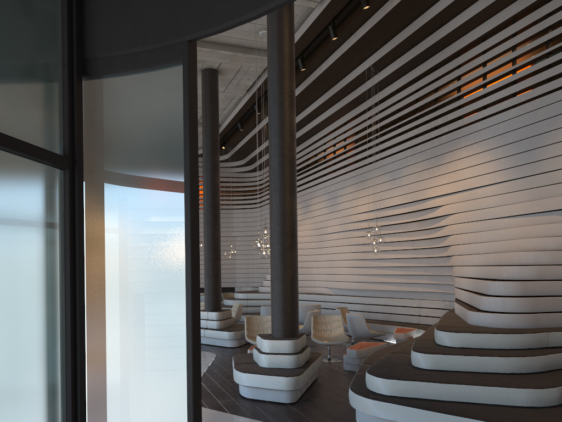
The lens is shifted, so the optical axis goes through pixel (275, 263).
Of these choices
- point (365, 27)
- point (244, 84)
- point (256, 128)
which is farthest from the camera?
point (256, 128)

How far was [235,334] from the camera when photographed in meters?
9.90

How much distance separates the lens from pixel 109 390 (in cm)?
186

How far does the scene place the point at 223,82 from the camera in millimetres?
11357

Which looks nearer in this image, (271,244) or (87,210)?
(87,210)

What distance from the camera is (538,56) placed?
672cm

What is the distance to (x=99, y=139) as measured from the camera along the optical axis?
6.17 ft

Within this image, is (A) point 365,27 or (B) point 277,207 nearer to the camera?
(B) point 277,207

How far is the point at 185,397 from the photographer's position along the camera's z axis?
69.0 inches

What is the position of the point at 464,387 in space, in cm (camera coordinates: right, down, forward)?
(173, 113, 442)

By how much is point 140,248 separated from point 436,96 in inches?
328

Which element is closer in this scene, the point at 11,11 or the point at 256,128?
the point at 11,11

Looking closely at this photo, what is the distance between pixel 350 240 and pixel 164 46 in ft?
33.9

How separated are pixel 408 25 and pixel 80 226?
819 cm

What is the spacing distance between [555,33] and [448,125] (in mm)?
2172

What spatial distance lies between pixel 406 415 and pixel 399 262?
256 inches

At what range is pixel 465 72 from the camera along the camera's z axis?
8147 mm

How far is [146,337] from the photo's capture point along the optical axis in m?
1.82

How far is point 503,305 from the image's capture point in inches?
221

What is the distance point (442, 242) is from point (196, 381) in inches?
316

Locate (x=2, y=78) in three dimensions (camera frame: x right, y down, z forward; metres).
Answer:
(-0.83, -0.56, 1.48)

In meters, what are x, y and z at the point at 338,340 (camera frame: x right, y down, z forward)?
(1.09, 1.32, 8.28)

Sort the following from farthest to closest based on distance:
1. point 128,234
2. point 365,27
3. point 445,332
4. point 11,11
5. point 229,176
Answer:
point 229,176 > point 365,27 > point 445,332 > point 128,234 > point 11,11
